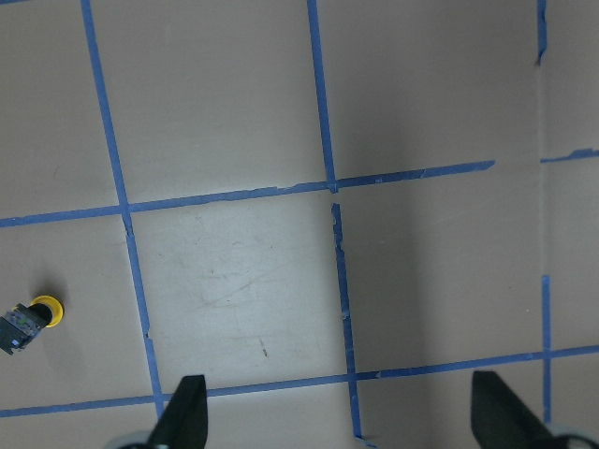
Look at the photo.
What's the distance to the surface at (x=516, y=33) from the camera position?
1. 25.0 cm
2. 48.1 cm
2.
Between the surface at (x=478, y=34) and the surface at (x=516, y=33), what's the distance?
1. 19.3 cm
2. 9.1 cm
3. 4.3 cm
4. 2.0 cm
3.
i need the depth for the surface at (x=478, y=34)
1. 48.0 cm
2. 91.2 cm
1.
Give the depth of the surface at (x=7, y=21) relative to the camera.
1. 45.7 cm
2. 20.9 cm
1.
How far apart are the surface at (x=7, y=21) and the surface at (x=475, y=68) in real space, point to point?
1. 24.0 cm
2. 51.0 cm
2.
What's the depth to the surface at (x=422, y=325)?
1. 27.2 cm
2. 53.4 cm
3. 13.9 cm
2.
